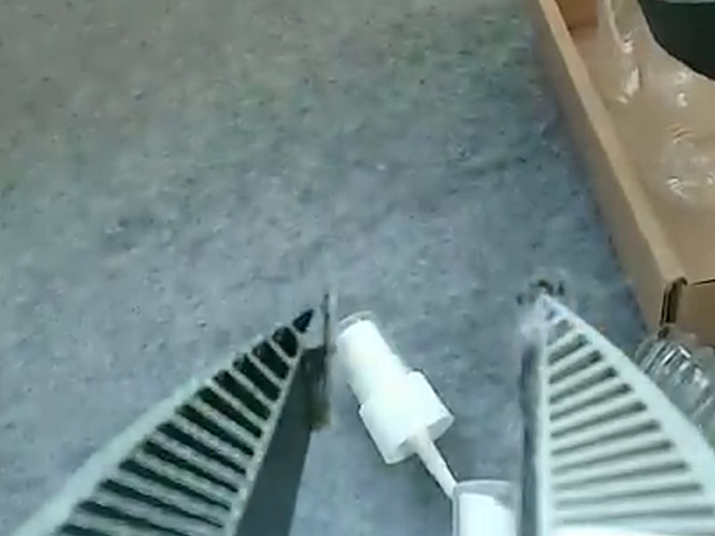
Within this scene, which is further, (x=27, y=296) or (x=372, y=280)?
(x=27, y=296)

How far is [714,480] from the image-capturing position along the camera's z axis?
0.089 m

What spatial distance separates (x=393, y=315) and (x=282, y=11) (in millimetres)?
178

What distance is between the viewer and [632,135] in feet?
0.921

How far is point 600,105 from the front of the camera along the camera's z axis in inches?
9.56

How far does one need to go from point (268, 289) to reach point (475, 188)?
0.082 meters

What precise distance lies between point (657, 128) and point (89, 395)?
212 mm

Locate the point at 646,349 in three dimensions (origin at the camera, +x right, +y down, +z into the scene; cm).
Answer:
(8.3, 2.3, 23.4)

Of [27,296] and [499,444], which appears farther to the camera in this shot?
[27,296]

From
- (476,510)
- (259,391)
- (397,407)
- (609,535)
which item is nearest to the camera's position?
(609,535)

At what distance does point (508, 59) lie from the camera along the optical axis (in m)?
0.319

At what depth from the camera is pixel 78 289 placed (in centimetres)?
30.1

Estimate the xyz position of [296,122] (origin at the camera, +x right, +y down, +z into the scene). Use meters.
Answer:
(-0.025, -0.060, 0.326)

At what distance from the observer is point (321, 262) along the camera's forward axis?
283 mm

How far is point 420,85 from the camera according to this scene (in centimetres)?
32.2

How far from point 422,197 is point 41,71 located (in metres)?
0.213

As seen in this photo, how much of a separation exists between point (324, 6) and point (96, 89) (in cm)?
11.3

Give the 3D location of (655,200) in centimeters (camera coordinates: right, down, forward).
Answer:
(10.0, -2.3, 26.7)

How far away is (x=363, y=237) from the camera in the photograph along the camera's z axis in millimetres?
286

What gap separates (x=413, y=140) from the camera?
0.306m

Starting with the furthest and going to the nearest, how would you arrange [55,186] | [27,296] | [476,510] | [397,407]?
[55,186] → [27,296] → [397,407] → [476,510]

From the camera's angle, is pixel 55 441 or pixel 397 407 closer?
pixel 397 407

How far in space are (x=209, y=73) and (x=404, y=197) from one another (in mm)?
122
